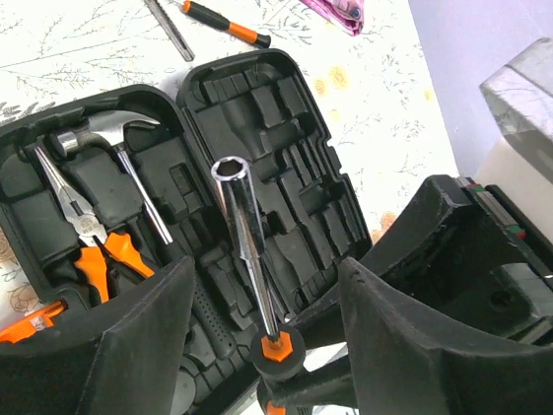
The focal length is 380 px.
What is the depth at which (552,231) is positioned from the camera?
14.0 centimetres

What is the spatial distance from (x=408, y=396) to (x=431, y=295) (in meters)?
0.112

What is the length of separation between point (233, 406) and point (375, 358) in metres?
0.230

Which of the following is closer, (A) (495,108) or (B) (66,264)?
(A) (495,108)

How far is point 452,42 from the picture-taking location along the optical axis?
63.9cm

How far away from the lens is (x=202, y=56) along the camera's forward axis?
1.184 ft

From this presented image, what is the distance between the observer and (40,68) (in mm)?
272

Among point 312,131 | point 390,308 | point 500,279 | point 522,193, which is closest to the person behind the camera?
point 390,308

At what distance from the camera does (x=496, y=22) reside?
23.26 inches

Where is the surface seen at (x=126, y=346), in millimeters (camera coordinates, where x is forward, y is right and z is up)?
(83, -33, -31)

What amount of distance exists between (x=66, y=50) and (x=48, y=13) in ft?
0.092

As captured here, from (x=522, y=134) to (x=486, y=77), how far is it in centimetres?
59.2

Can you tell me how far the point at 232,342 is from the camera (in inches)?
12.27

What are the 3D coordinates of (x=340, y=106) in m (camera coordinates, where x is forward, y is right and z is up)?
(0.481, 0.080, 0.125)

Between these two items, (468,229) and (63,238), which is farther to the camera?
(63,238)

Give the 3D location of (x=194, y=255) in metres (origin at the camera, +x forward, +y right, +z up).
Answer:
(0.316, -0.068, -0.040)

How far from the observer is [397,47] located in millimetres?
590

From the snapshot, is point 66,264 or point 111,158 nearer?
point 66,264

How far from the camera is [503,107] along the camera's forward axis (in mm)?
124

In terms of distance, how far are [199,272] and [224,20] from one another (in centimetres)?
23.9

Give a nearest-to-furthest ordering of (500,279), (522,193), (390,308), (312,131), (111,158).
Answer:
(390,308)
(500,279)
(522,193)
(111,158)
(312,131)

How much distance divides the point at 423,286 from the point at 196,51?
29.1cm

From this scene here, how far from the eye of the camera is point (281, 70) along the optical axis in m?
0.397
